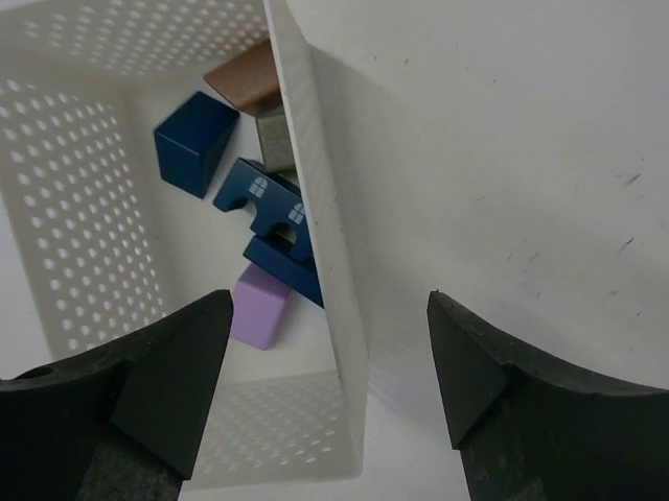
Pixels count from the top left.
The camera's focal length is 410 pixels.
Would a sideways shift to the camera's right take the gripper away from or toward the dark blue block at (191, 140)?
Away from.
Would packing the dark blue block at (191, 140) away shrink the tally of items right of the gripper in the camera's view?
No.
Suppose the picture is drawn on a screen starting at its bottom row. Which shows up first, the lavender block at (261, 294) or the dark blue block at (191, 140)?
The lavender block.
